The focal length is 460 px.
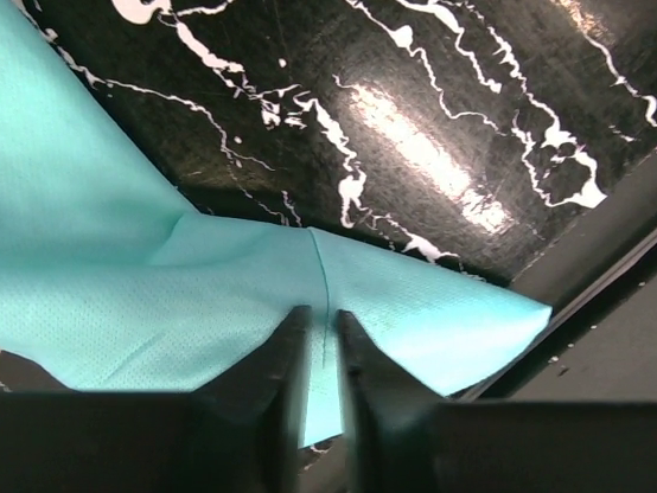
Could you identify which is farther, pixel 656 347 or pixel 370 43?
pixel 656 347

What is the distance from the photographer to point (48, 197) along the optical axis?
0.490 ft

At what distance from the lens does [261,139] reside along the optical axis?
0.567ft

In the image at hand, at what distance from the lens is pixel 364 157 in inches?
6.95

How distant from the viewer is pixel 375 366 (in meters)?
0.094

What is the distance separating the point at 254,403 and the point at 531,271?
0.158 meters

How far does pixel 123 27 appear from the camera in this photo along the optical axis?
0.159 metres

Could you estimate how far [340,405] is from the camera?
153 millimetres

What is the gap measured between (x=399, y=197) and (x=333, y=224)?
28 mm

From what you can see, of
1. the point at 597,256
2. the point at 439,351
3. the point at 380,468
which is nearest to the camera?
the point at 380,468

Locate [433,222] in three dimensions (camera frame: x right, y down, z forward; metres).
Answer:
(0.042, -0.010, 0.186)

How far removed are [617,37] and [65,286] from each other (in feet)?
0.669

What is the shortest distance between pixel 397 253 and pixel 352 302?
0.043m

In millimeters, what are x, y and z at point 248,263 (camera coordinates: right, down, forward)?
(-27, 6, 157)

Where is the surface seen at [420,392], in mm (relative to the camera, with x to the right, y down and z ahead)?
(16, 26, 80)

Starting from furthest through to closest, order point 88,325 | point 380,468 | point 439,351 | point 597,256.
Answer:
point 597,256 > point 439,351 > point 88,325 > point 380,468

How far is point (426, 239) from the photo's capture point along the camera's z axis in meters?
0.189

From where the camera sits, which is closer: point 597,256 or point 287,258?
point 287,258

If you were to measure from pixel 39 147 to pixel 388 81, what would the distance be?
11.9 centimetres

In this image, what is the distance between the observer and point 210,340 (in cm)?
14.6

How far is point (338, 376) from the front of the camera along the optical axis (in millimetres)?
147

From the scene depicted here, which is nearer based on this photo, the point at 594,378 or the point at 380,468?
the point at 380,468

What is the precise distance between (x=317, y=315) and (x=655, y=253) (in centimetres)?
15.0
